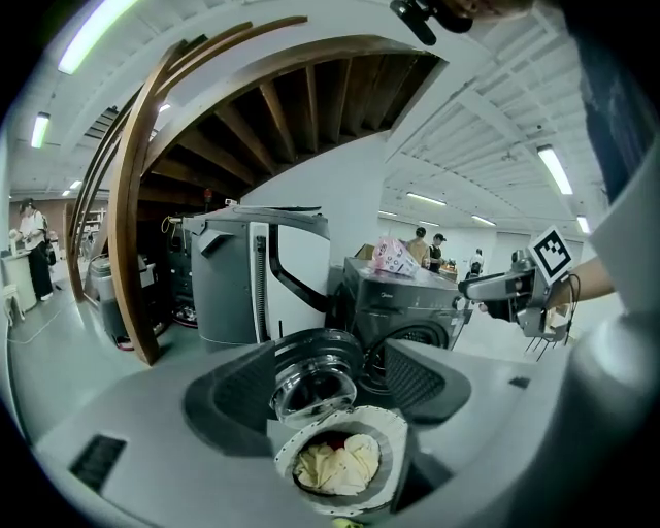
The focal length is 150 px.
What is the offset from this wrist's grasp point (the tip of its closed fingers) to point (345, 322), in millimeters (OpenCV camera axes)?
(63, 217, 589)

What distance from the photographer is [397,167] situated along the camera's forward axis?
269.0 cm

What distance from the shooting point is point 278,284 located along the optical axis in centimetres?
62.5

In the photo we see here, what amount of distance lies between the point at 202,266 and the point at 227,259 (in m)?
0.125

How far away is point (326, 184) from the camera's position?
1735 millimetres

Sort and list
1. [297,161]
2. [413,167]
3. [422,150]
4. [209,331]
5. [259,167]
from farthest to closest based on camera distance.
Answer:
[413,167] > [422,150] > [297,161] > [259,167] > [209,331]

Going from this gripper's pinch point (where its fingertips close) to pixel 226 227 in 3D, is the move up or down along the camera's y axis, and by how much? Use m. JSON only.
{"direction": "up", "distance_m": 0.199}

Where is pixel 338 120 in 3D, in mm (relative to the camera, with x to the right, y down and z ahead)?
(72, -1332, 1124)

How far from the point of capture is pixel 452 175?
91.67 inches

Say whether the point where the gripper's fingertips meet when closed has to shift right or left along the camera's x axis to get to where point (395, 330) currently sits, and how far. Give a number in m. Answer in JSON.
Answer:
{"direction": "right", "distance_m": 0.262}

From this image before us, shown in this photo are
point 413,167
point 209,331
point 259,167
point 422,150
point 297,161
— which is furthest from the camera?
point 413,167

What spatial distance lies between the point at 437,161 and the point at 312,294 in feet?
10.141

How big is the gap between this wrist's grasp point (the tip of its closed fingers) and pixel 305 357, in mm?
393

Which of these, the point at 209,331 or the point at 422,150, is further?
the point at 422,150

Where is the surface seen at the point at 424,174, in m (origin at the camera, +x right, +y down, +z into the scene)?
(1.927, -1.857, 2.664)

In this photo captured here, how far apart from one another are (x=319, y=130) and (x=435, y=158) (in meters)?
2.071

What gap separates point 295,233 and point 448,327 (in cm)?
81.9

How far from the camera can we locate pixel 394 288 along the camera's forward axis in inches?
22.07

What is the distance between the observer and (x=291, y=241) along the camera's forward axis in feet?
2.015

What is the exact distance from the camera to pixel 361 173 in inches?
69.15

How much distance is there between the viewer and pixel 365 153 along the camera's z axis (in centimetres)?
168.2

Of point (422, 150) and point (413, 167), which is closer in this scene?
point (422, 150)

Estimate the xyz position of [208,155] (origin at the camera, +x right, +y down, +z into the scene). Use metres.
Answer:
(-0.867, -0.779, 0.797)

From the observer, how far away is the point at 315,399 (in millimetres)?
398

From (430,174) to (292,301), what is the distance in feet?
11.545

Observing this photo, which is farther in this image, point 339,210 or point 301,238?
point 339,210

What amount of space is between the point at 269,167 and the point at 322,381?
183.9 centimetres
